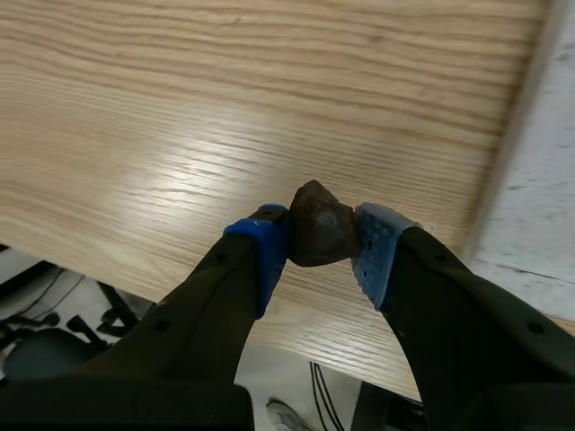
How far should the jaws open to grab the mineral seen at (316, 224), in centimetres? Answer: About 2.4 centimetres
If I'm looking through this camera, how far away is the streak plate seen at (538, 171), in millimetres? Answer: About 88 millimetres
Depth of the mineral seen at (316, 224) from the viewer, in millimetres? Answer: About 123 millimetres
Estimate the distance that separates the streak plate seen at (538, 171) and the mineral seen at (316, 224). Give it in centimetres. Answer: About 6.5 centimetres
